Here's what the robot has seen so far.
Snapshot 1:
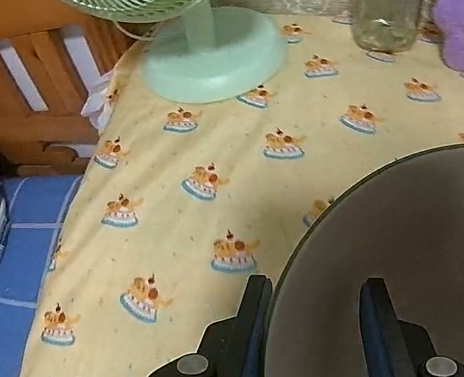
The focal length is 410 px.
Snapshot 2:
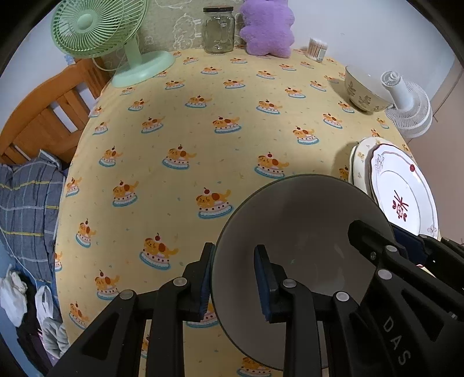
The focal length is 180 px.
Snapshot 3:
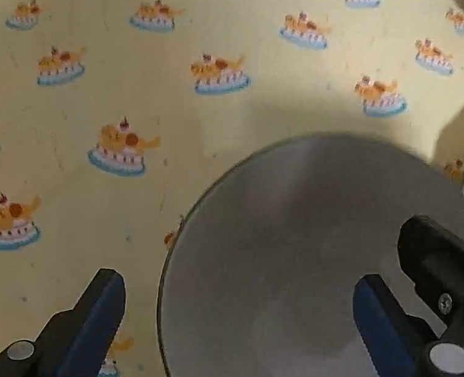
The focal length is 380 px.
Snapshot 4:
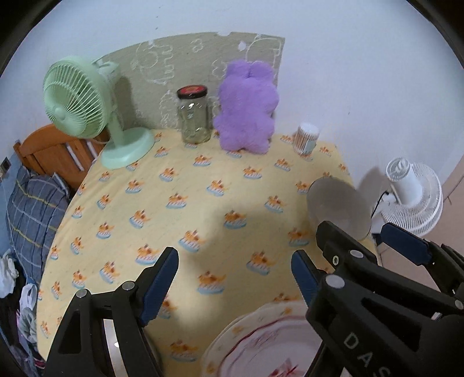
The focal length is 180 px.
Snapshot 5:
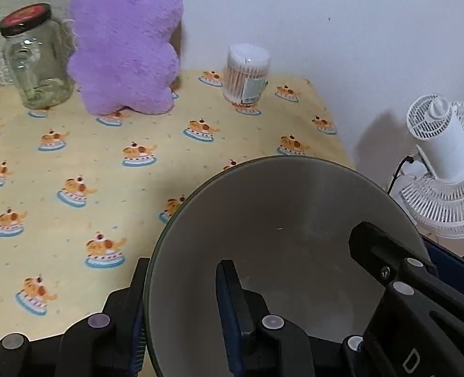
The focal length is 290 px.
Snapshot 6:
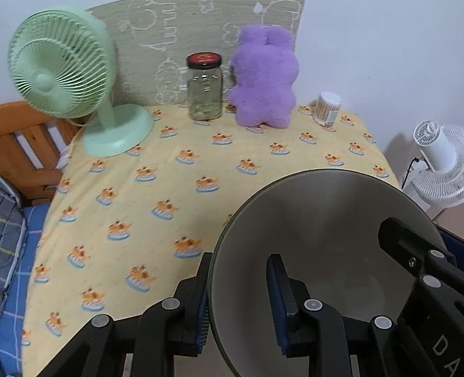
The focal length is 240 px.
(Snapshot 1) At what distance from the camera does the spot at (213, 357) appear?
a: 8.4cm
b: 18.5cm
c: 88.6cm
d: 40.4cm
a: 8.4cm
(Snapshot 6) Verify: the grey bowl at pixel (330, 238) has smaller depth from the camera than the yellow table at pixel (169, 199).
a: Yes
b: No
a: Yes
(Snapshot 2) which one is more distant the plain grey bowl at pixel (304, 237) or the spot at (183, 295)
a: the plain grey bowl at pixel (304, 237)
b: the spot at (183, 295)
a: the plain grey bowl at pixel (304, 237)
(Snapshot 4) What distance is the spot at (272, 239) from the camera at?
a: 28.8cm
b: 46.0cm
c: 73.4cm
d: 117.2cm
a: 28.8cm
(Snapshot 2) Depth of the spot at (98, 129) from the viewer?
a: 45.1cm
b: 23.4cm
b: 23.4cm
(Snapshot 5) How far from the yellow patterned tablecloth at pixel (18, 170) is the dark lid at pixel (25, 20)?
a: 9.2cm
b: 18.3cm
b: 18.3cm
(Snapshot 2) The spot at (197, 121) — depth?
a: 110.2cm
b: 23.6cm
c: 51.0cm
b: 23.6cm
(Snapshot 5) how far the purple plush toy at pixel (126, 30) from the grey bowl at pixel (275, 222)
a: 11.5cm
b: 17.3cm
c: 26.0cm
c: 26.0cm
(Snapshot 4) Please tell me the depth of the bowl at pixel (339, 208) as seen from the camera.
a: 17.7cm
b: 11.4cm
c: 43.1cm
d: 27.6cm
d: 27.6cm
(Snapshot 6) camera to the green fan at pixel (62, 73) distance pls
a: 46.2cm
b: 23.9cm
b: 23.9cm
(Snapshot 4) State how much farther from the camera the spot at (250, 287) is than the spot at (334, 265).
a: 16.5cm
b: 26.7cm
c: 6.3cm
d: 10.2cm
a: 16.5cm
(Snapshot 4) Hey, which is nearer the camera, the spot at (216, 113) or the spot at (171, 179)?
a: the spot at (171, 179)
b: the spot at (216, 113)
a: the spot at (171, 179)
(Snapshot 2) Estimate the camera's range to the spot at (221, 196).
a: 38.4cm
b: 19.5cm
b: 19.5cm
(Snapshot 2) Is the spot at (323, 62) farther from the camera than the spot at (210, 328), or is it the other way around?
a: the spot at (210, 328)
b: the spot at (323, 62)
b: the spot at (323, 62)
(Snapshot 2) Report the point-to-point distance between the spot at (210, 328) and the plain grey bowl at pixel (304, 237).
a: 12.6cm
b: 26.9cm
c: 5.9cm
a: 12.6cm
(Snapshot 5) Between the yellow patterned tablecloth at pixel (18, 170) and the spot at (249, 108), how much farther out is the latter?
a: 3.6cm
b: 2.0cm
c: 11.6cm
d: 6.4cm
c: 11.6cm
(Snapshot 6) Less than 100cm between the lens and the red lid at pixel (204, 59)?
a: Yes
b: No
a: Yes
